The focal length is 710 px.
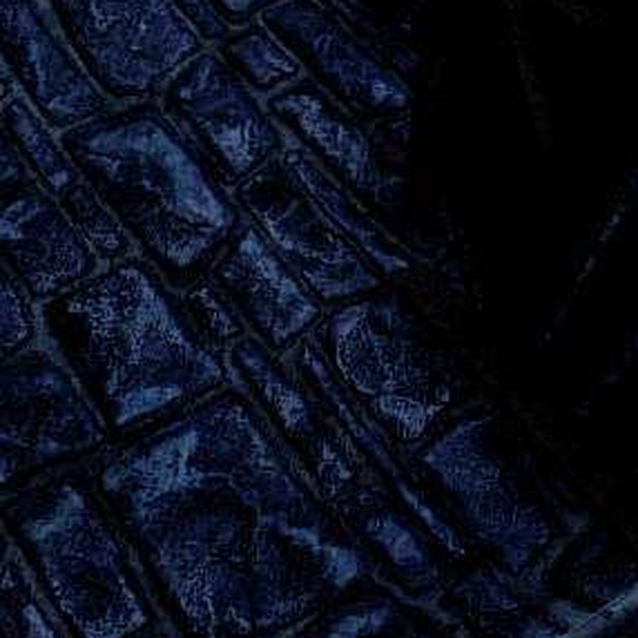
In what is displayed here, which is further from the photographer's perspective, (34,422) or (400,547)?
(34,422)

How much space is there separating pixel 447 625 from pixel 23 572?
191 centimetres

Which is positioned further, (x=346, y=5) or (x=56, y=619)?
(x=346, y=5)

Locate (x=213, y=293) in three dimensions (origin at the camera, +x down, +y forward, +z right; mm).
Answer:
(-107, 3765, -554)

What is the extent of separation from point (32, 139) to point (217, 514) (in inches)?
100

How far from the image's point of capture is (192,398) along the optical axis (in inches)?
136

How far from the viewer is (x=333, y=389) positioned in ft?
11.4

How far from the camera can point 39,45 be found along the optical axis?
471 cm

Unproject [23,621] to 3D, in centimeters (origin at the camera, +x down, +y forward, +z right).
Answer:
(134, 293, -132)

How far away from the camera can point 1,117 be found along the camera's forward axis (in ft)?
14.6

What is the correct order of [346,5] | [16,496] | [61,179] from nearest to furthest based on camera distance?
[16,496]
[61,179]
[346,5]

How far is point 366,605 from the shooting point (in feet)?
9.61

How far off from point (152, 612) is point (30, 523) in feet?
2.43

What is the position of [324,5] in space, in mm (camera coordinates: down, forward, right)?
(-1830, 4772, 18)

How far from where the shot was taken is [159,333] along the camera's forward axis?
3.66m

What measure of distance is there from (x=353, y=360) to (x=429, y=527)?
90 centimetres

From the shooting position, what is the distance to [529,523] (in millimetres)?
3097

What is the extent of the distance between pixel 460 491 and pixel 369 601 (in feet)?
2.13

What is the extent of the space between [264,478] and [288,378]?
53 cm

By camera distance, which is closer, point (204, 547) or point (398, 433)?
point (204, 547)

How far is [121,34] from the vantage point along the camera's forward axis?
4731 mm

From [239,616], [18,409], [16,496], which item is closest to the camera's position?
[239,616]

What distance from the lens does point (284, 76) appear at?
4.49 m
